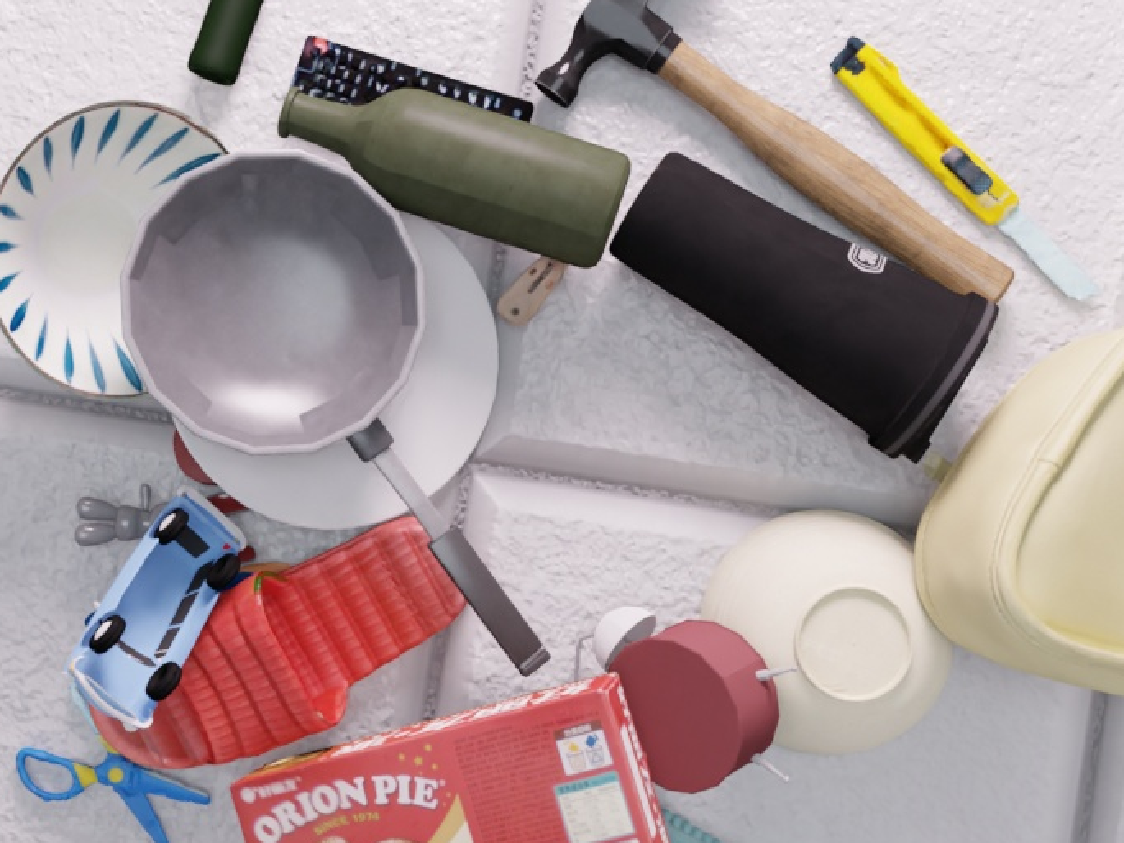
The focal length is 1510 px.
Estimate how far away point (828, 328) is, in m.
0.834
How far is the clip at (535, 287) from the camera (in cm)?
93.3
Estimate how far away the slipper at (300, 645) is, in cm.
90.6
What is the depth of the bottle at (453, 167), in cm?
89.4
